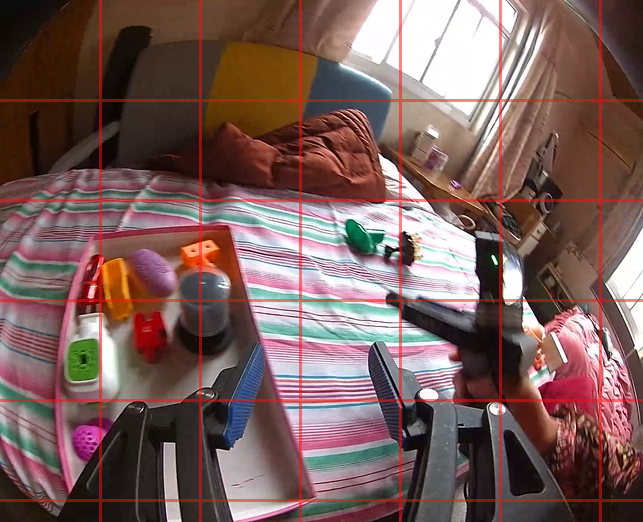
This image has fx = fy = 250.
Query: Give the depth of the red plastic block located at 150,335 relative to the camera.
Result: 6.8 in
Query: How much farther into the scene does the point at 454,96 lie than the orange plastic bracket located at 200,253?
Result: 34.2 in
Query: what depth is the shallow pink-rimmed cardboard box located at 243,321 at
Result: 9.2 in
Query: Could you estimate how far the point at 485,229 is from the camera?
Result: 60.9 in
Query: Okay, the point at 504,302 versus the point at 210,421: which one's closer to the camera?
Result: the point at 210,421
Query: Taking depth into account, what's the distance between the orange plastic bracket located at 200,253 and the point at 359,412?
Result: 9.1 in
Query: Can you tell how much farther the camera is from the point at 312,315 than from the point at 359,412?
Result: 2.7 in
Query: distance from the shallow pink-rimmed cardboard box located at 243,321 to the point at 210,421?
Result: 6.7 in
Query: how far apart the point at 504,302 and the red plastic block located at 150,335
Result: 11.6 in
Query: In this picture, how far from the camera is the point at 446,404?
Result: 2.7 in
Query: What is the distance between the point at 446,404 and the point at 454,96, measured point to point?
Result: 74.3 in
